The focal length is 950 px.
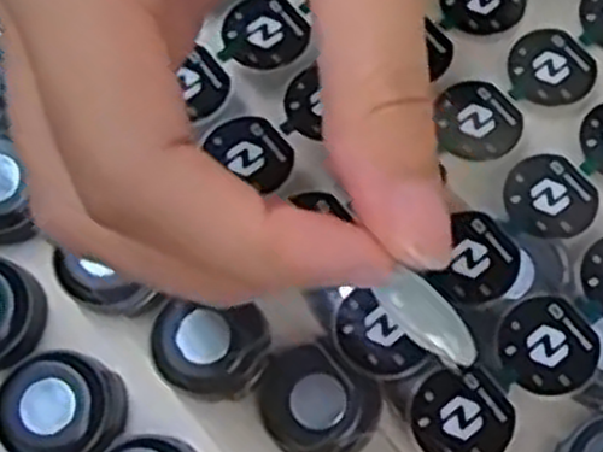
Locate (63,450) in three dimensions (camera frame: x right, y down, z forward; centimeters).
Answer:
(-5.8, 5.5, 24.0)

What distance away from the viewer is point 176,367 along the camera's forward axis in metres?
0.24

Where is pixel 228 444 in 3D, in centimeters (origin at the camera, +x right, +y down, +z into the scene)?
(-1.8, 5.6, 24.4)

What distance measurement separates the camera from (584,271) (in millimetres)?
231

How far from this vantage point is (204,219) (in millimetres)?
143

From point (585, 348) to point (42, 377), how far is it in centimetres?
13.6

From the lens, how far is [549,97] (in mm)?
253

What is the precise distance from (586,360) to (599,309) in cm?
1.4

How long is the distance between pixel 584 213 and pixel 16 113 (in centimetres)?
14.0

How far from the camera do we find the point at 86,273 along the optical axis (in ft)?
0.83

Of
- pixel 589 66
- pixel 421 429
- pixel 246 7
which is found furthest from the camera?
pixel 589 66

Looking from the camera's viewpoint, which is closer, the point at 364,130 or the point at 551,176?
the point at 364,130

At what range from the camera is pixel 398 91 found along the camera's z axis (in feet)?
0.51

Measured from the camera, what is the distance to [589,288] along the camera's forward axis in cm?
22.9

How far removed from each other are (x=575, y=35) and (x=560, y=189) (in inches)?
1.93

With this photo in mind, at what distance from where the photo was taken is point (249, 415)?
24.6 cm

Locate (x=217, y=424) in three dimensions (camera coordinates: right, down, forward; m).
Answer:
(-0.021, 0.051, 0.246)

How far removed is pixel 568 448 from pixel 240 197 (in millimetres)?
121

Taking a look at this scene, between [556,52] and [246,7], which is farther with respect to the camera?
[556,52]

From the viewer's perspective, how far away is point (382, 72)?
0.507 feet

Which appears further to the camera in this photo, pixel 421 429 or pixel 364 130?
pixel 421 429

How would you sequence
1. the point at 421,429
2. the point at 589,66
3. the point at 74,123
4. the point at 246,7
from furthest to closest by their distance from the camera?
the point at 589,66
the point at 421,429
the point at 246,7
the point at 74,123

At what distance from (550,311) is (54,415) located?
4.94 inches
